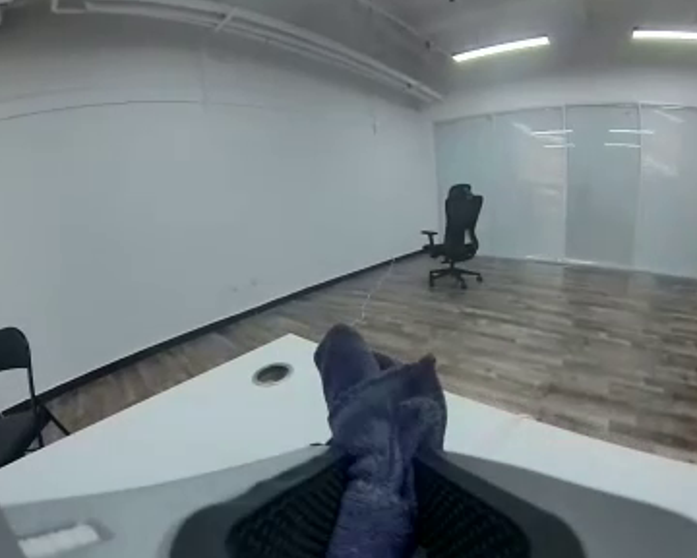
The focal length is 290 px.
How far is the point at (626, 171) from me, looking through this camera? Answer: The point at (626, 171) sits about 263.3 centimetres away.
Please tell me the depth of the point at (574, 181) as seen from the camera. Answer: I'd say 311.5 centimetres.
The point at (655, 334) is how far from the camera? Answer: Depth: 140.8 centimetres.
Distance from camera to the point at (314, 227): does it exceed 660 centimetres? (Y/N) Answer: N.
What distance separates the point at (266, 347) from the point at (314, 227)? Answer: Roughly 281.5 centimetres.
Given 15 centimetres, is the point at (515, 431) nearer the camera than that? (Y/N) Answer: N.
